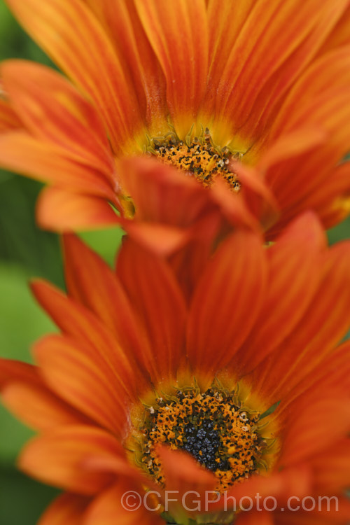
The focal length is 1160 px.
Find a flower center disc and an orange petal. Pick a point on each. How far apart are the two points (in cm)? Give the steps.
Flower center disc: at (204, 435), depth: about 19.1 cm
Orange petal: at (280, 290), depth: about 16.2 cm
Offset in the image plane: about 2.6 cm
Depth offset = 19.1 - 16.2 = 2.9 cm
Straight-line distance = sqrt(offset in the image plane^2 + depth offset^2) = sqrt(2.6^2 + 2.9^2) = 3.9 cm
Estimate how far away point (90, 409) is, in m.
0.157
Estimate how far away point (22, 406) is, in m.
0.149
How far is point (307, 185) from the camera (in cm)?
16.8
